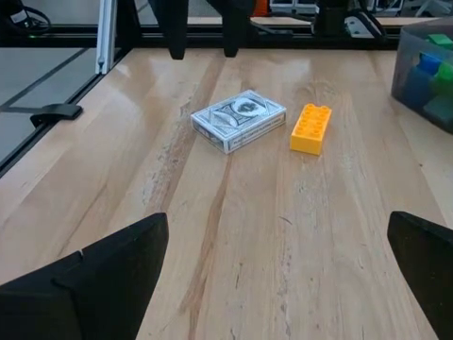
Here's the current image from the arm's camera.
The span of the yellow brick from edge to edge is 3 cm.
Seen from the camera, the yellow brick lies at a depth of 32 cm.
